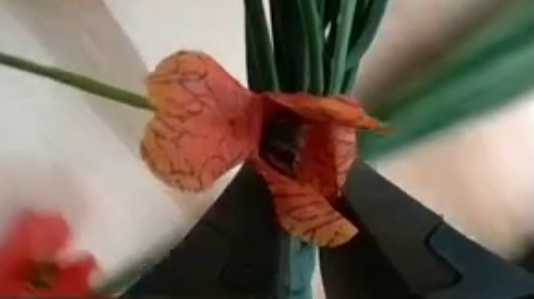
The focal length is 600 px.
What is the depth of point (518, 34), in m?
0.198
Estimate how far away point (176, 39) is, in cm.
16.6
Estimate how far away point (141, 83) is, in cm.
16.7
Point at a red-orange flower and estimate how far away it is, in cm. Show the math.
Position in the image: (218, 126)
Edge pixels: (156, 116), (346, 176)
Apparent size = sqrt((346 - 156)^2 + (176 - 116)^2) = 199 px
Physical size ≈ 3.0 cm
Distance = focal length * physical size / apparent size = 600 * 3.0 / 199 = 9.0 cm
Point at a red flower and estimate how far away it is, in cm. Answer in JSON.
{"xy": [23, 270], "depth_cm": 17.3}
